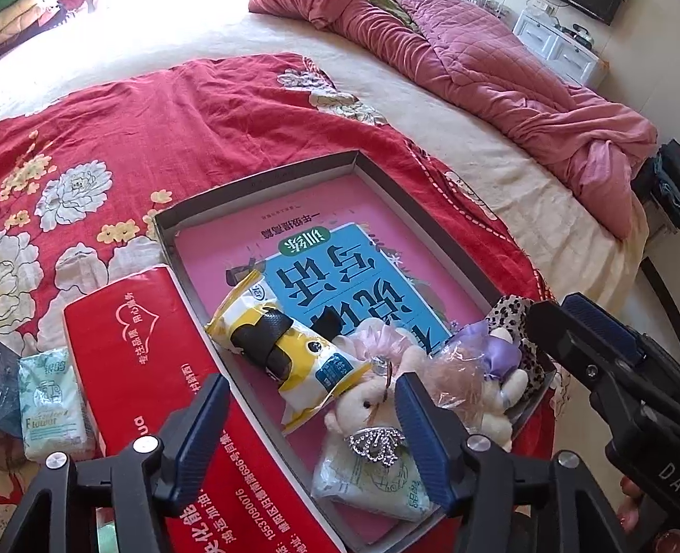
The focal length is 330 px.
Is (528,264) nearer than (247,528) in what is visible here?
No

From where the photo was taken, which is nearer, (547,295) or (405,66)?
(547,295)

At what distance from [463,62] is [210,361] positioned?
2.407 feet

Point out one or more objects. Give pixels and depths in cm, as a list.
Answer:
- silver tiara charm (376, 445): 15.6 cm
- shallow grey cardboard tray (265, 177): 29.5 cm
- red floral bedspread (115, 144): 32.3 cm

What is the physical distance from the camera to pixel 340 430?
0.170 metres

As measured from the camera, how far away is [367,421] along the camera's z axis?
0.167 metres

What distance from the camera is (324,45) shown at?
65.8 centimetres

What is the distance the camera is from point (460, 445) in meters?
0.076

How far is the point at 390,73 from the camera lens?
0.627 meters

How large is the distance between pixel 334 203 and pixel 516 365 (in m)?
0.224

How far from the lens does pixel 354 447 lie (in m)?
0.159

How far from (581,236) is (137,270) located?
2.025 ft

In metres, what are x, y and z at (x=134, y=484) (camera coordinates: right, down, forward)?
(-0.046, 0.047, 0.053)

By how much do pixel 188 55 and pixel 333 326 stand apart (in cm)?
64.4

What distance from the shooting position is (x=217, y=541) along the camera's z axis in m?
0.093

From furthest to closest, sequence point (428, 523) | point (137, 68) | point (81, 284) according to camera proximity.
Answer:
point (137, 68)
point (81, 284)
point (428, 523)

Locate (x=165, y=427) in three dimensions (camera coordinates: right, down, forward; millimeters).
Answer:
(-50, 44, 78)

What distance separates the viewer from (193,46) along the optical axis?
547 mm
